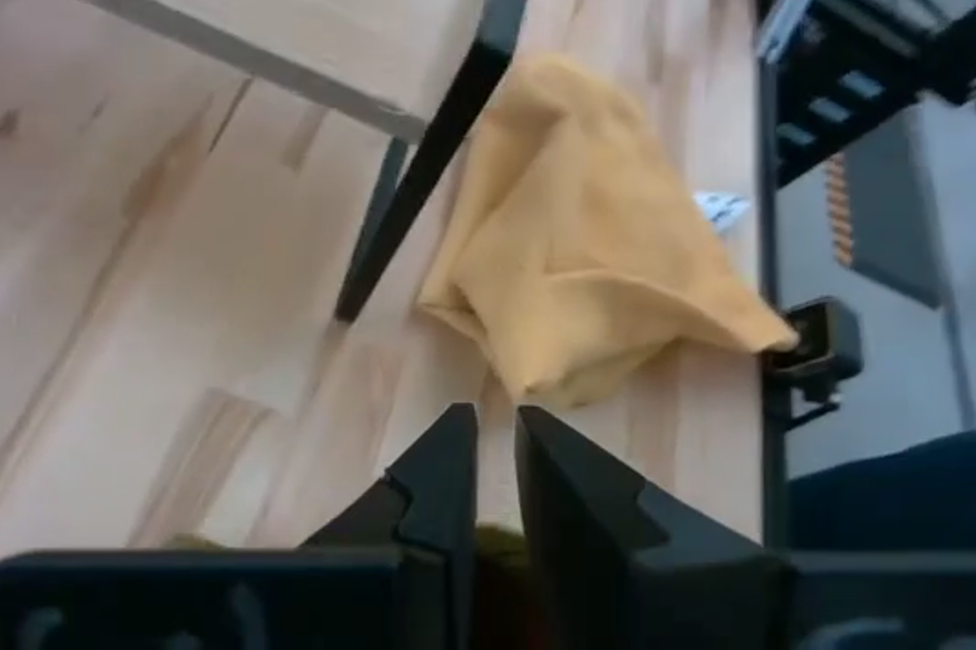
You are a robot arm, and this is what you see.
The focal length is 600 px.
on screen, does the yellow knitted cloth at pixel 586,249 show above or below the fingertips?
above
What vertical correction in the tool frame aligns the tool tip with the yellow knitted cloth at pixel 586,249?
down: 1.1 in
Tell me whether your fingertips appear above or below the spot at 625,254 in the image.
below
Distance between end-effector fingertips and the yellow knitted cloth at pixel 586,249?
11.2 in
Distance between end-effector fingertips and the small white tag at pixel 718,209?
17.4 in
